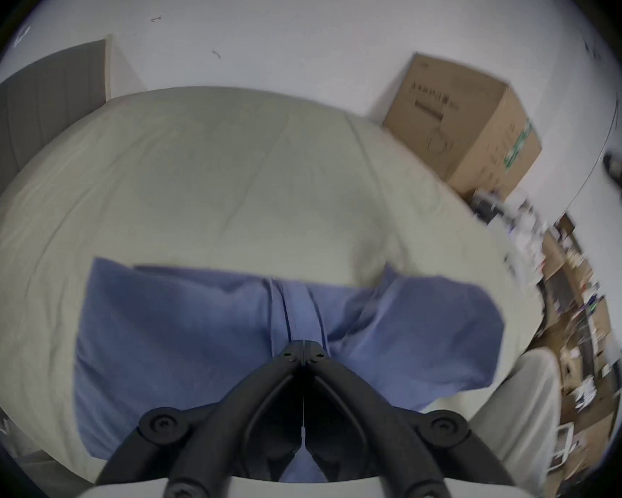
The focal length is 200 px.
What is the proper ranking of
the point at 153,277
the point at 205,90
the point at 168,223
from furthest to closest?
the point at 205,90 > the point at 168,223 > the point at 153,277

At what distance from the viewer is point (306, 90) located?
0.81 m

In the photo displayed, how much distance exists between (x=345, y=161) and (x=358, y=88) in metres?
0.80

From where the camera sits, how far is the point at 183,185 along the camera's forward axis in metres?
0.22

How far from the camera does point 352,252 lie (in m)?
0.24

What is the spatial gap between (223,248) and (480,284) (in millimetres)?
454

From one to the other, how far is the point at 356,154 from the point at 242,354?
0.46m

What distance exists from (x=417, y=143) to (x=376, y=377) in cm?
95.6

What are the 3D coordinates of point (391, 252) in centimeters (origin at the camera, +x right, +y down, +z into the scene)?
(11.1, 0.4, 26.8)

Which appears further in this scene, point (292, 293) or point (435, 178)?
point (435, 178)

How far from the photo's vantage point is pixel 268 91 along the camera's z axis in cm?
70.8

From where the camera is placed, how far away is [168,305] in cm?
13.3

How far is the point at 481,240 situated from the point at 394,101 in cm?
91.8

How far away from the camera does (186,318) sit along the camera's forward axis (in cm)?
13.4

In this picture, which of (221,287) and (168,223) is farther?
(168,223)

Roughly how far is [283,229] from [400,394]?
0.21 m

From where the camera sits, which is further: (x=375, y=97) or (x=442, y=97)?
(x=375, y=97)

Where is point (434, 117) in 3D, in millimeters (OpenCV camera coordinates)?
(533, -570, 658)

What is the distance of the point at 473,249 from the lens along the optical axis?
15.44 inches

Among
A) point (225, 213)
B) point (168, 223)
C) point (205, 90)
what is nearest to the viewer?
point (168, 223)

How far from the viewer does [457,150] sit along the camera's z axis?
579 mm

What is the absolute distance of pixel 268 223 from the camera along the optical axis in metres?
0.23

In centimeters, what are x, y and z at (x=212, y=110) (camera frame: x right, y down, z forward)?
(-25.0, -35.7, 40.6)
